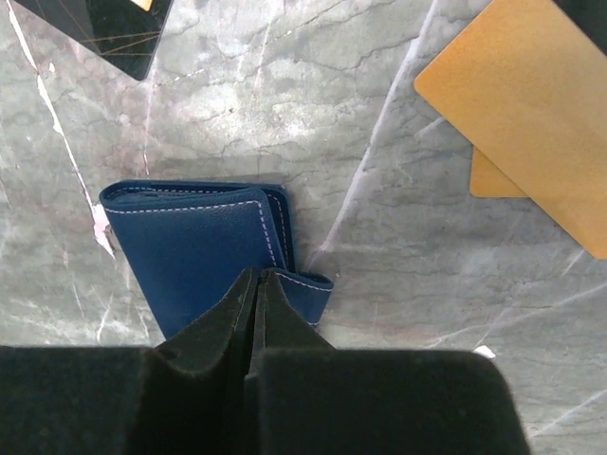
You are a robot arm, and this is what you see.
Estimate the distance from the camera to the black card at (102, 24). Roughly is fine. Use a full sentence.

The range from the camera to the black card at (102, 24) is 5 in.

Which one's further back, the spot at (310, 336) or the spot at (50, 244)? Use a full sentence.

For the spot at (310, 336) versus the spot at (50, 244), the deeper object is the spot at (50, 244).

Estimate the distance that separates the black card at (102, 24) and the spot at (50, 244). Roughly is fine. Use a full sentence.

The distance from the black card at (102, 24) to the spot at (50, 244) is 5 in.

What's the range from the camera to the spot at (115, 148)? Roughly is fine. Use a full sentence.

The camera sees the spot at (115, 148) at a depth of 6 in.

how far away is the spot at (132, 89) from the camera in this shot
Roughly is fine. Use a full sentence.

The z-distance from the camera to the spot at (132, 89) is 6 in.

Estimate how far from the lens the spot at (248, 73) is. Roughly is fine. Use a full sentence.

The camera is separated from the spot at (248, 73) by 5 in.

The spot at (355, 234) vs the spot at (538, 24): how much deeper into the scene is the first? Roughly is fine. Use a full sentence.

The difference in camera distance, the spot at (355, 234) minus the spot at (538, 24), is 2 in.

